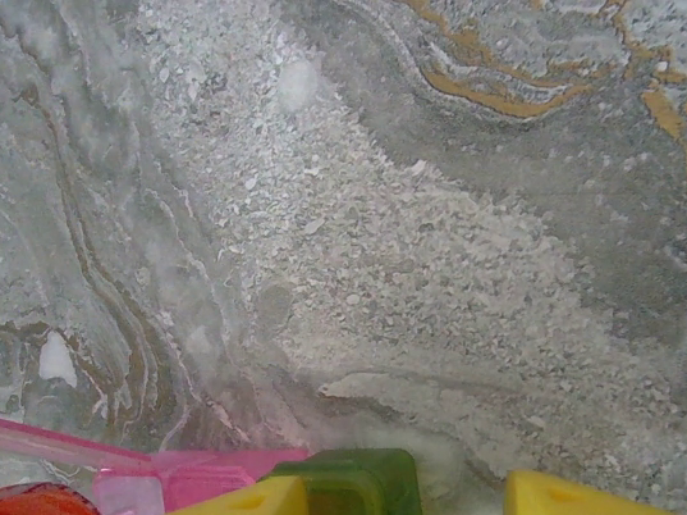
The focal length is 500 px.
If the camera panned left, would the pink box located at (x=201, y=484)'s distance from the centre of the view grow?
no
Splitting the image down the middle and listing items per half, on which half's list, left or right, does the pink box located at (x=201, y=484) appear?
left
